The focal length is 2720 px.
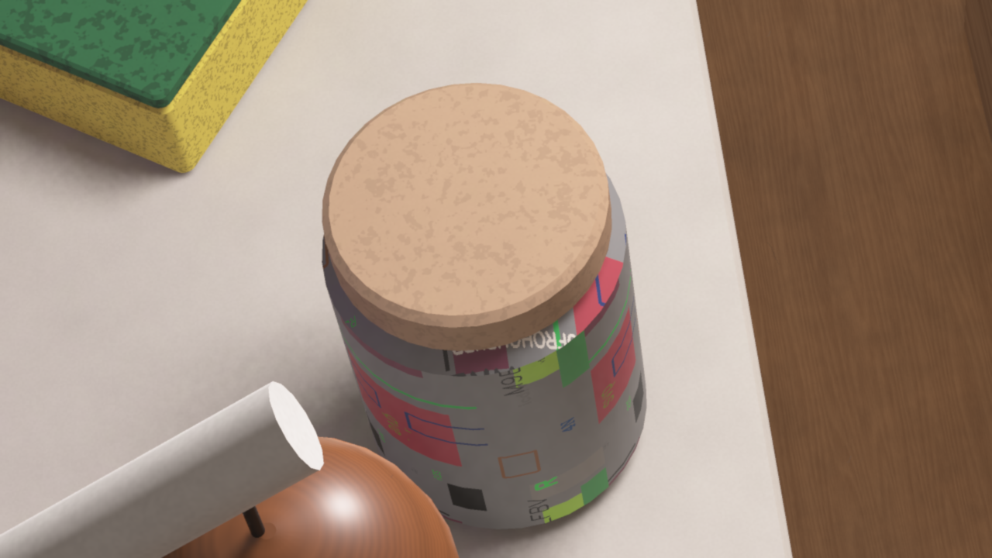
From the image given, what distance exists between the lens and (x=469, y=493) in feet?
2.26

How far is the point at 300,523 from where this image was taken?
0.30m

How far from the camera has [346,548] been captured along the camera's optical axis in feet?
1.00

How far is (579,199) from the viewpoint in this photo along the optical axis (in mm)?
632

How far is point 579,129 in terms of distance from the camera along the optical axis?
0.64m

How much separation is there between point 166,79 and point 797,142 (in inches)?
46.64

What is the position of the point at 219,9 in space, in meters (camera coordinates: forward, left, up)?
(0.758, 0.077, 0.075)

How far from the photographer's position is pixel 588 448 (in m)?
0.68

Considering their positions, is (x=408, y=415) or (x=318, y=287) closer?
(x=408, y=415)

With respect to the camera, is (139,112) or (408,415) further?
(139,112)

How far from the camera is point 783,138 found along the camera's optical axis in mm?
1896

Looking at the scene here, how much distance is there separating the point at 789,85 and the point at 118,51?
1.21 m

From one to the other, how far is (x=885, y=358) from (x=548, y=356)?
3.905ft

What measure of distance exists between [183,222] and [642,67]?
0.455 ft

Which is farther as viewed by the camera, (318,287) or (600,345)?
(318,287)

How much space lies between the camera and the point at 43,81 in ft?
2.54

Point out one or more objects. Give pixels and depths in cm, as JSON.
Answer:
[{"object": "jar", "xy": [487, 302], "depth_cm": 62.1}]

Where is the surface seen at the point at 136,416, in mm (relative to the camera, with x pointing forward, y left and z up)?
(740, 98, -37)
